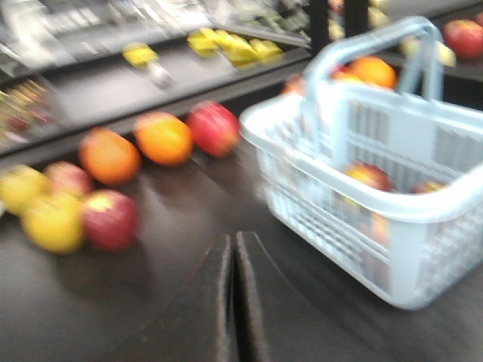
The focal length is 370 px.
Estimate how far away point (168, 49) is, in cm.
160.4
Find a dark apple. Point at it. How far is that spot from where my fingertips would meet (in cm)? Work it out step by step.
Where the fingertips would meet: at (233, 261), depth ≈ 12.0 cm
Dark apple: at (213, 124), depth ≈ 71.1 cm
Forward = object depth − fingertip depth = 71.1 − 12.0 = 59.1 cm
Right of the fingertips ≈ -3.6 cm
Down from the fingertips ≈ -11.4 cm
Distance = √(forward² + right² + down²) = √(59.1² + (-3.6)² + (-11.4)²) = 60.3 cm
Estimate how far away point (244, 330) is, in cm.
8.2
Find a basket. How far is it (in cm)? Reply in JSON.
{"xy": [406, 244], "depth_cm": 33.9}
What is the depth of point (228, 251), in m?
0.101
